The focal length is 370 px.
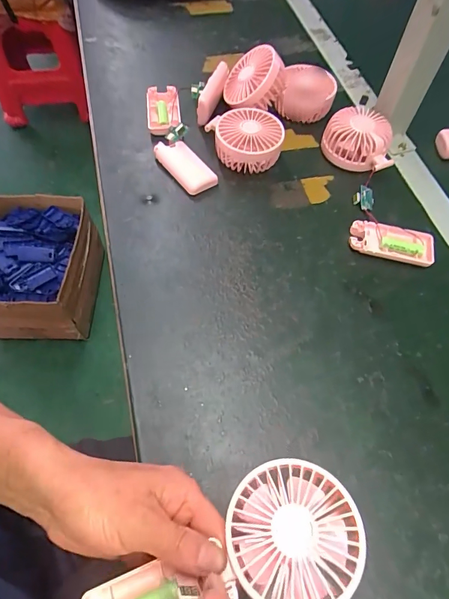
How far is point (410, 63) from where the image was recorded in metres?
0.462

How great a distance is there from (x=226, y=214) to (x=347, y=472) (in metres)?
0.303

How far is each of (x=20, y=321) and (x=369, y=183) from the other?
898mm

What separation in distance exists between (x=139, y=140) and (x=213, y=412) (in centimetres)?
37.1

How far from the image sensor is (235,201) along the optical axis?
466mm

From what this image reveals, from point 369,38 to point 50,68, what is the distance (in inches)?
48.00

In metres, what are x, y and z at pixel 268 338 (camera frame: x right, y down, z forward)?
(0.045, 0.040, 0.383)

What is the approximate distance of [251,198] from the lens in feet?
1.540

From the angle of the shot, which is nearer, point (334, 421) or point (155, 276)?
point (334, 421)

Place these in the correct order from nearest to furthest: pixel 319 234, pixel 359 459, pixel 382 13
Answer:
1. pixel 359 459
2. pixel 319 234
3. pixel 382 13

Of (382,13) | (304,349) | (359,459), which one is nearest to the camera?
(359,459)

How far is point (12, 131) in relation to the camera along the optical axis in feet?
5.232

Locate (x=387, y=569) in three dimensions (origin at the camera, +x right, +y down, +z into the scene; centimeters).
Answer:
(12.8, 21.3, 29.4)

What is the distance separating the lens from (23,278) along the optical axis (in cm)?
97.4

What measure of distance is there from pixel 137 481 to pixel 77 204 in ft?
3.175

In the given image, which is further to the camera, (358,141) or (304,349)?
(358,141)

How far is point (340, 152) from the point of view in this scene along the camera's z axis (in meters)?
0.499

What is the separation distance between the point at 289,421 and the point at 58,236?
0.927 m

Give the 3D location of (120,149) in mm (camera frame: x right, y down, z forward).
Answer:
(-140, -203, 504)

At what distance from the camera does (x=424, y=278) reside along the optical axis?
1.411ft

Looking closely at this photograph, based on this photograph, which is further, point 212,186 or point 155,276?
point 212,186

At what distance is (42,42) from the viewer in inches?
56.02

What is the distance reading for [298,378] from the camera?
0.365m
